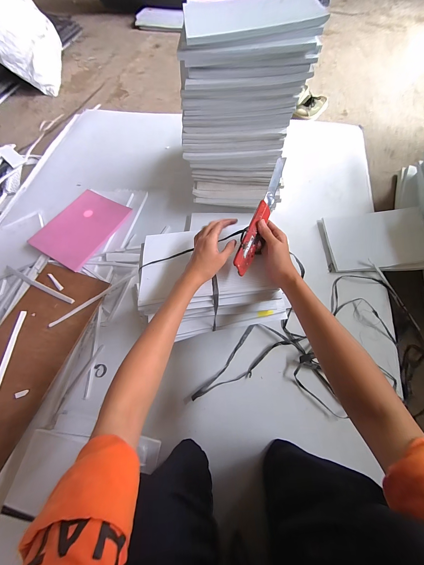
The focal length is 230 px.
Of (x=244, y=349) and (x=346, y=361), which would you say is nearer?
(x=346, y=361)

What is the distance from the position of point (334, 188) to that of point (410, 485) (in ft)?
2.84

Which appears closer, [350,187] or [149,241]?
[149,241]

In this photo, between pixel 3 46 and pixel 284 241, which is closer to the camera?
pixel 284 241

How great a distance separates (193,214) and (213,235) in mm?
426

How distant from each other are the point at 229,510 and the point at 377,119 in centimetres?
162.2

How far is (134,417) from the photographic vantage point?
278mm

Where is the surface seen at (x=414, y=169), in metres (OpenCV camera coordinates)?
(0.782, -0.438, 0.876)

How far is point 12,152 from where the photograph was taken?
1085 mm

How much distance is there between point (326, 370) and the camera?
0.33m

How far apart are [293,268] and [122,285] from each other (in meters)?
0.53

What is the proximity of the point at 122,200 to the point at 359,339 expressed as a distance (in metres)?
0.85

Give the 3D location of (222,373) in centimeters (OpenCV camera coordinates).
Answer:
(2.5, 23.2, 58.4)

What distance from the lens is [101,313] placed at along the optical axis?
66.1 cm

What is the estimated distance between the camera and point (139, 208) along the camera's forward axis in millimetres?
775

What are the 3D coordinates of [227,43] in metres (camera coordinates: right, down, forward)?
(0.030, -0.478, 0.443)

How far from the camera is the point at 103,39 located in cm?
167.6

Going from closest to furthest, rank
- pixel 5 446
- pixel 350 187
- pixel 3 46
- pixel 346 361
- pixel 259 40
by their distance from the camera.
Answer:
pixel 346 361 < pixel 259 40 < pixel 5 446 < pixel 350 187 < pixel 3 46

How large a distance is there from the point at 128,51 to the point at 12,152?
1.19 metres

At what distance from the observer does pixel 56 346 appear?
57.9cm

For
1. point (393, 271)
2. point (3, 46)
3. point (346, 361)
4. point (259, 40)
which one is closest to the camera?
point (346, 361)

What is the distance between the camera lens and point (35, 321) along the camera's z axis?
24.12 inches

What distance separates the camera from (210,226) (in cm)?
41.6
